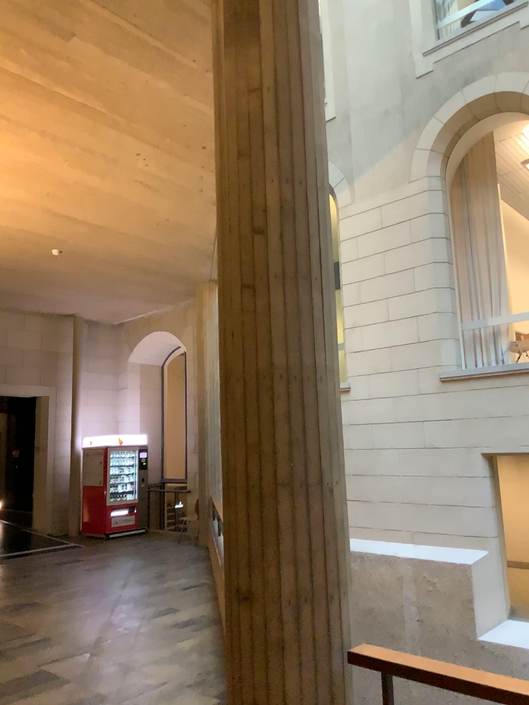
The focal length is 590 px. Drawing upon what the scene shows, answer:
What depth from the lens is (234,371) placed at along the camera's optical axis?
245 centimetres

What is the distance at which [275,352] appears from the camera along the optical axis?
240 cm

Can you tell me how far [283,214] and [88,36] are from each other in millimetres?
2846

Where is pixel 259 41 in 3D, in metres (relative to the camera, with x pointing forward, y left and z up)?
(2.66, 0.02, 1.38)

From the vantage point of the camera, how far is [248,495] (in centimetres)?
238

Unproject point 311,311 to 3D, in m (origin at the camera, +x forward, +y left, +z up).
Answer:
(2.47, -0.20, 0.14)

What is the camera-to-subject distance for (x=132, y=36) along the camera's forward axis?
4.41m

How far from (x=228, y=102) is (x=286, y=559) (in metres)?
2.00

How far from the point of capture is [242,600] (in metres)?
2.33

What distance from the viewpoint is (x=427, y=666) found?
2.00 metres

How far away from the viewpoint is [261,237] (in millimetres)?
2508

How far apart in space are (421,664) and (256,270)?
1605 millimetres

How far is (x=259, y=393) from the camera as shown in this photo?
2.40 meters

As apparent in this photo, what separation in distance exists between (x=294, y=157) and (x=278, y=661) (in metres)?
2.06

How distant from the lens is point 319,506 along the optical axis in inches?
91.2

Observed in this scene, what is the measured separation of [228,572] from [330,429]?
2.35 feet

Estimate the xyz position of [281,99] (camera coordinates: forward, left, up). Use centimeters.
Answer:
(262, -8, 110)
